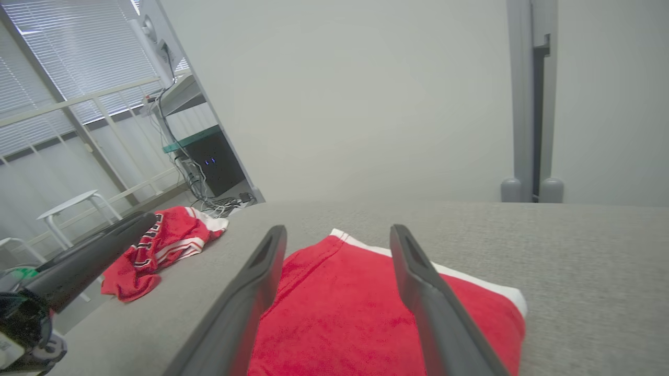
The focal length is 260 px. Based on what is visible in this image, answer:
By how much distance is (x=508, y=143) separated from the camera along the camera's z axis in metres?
0.520

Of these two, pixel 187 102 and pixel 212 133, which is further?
pixel 212 133

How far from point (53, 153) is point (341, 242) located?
3.532 meters

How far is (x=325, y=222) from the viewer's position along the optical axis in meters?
0.386

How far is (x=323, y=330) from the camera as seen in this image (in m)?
0.146

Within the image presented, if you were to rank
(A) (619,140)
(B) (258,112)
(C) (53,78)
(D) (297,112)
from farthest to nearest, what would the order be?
1. (C) (53,78)
2. (B) (258,112)
3. (D) (297,112)
4. (A) (619,140)

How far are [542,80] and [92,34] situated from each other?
3.809 meters

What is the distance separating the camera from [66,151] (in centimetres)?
245.3

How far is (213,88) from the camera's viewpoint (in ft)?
3.122

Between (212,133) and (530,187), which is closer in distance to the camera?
(530,187)

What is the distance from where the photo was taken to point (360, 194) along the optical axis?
82.4 cm

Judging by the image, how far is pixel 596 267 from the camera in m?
0.182

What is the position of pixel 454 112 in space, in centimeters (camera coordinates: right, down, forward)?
(25.9, -20.7, 54.5)

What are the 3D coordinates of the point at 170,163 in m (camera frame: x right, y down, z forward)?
(-1.932, -0.540, 3.018)

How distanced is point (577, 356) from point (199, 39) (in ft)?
3.720

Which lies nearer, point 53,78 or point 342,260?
point 342,260

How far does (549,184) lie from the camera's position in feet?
1.675

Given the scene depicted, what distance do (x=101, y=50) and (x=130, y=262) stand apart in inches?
135.30

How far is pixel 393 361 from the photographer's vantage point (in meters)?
0.124

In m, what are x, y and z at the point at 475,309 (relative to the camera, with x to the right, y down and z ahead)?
(0.078, 0.056, 0.141)

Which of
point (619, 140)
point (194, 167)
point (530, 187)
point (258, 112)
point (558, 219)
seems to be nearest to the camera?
point (558, 219)

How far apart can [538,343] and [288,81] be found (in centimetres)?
79.0

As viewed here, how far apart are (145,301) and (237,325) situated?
0.394 meters
